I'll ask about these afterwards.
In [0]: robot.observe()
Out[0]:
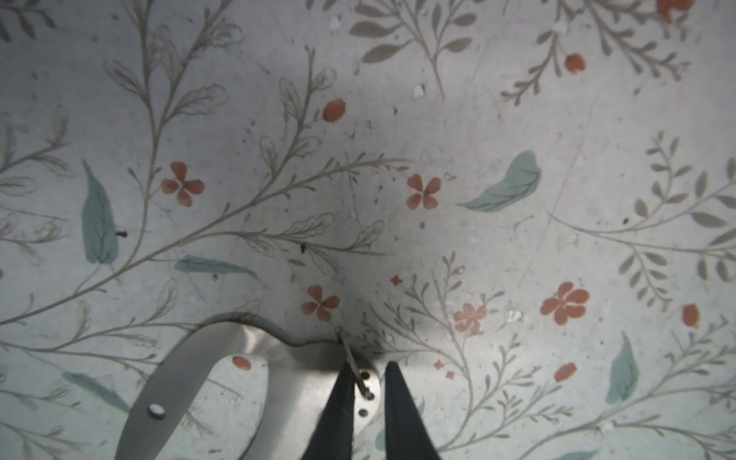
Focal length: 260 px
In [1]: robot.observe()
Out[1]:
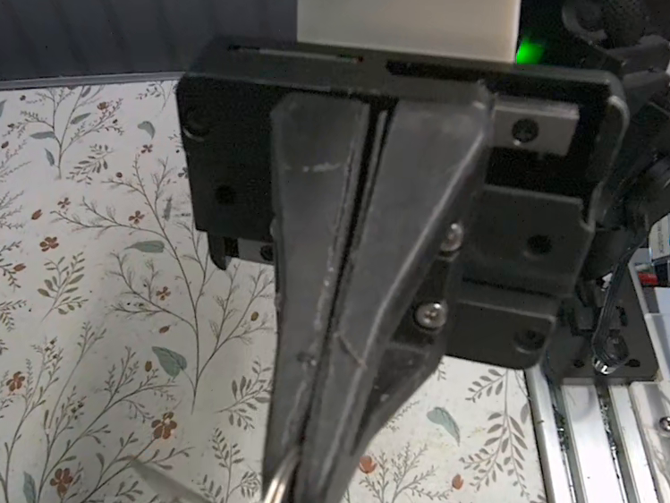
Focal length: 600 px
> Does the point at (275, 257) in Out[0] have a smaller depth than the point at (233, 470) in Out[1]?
Yes.
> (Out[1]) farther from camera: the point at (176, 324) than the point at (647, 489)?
Yes.
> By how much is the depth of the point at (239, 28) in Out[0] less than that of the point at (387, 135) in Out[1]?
50mm.
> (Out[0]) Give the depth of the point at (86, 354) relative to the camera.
107mm.
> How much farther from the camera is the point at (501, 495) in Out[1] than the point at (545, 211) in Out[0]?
283mm.
